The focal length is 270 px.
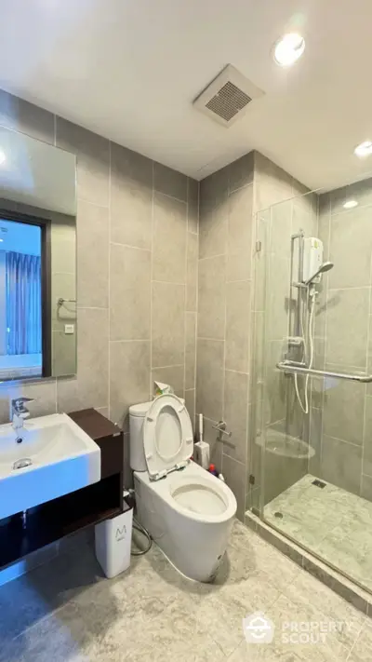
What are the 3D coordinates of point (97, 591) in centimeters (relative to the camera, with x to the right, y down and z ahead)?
(-43, 126, 132)

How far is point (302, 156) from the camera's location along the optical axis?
1740mm

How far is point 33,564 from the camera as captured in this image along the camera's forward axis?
144 cm

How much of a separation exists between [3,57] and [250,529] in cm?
276

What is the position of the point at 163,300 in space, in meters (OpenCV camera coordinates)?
(-0.16, -0.21, 1.90)

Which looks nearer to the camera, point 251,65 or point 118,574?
point 251,65

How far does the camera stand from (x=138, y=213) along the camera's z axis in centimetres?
175

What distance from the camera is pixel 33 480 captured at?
0.95 metres

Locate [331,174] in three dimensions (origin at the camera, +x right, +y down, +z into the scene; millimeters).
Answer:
(1032, -1108, 1938)

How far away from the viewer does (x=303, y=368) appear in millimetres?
1964

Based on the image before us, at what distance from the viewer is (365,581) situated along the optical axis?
4.42ft

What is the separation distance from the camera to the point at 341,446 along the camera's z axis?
2088mm

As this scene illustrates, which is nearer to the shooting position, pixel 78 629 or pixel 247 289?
pixel 78 629

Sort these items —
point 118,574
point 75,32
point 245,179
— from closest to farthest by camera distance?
point 75,32
point 118,574
point 245,179

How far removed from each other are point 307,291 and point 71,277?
163 cm

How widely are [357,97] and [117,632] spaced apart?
2581 millimetres

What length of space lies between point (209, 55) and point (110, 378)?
1.61m

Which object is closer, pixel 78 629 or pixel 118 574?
pixel 78 629

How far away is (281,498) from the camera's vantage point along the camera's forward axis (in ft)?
6.52

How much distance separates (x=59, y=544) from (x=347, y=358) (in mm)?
2162

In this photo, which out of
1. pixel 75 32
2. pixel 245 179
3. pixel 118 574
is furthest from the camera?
pixel 245 179

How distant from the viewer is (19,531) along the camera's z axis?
121 centimetres

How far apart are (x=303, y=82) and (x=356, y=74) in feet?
0.68
